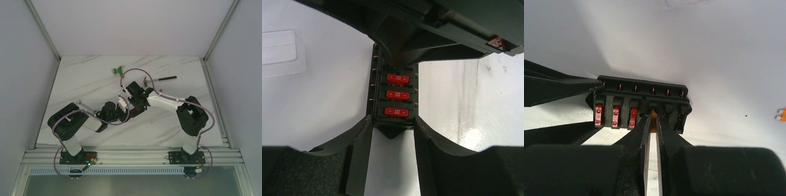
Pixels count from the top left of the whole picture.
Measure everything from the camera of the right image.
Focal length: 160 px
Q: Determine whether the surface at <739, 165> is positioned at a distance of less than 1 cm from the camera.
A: no
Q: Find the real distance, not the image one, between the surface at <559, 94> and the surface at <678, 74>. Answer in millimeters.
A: 110 mm
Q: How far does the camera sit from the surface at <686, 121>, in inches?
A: 7.7 in
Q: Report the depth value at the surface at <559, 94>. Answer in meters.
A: 0.111 m
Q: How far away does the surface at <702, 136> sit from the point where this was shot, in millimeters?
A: 208 mm
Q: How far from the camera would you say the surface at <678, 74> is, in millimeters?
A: 169 mm
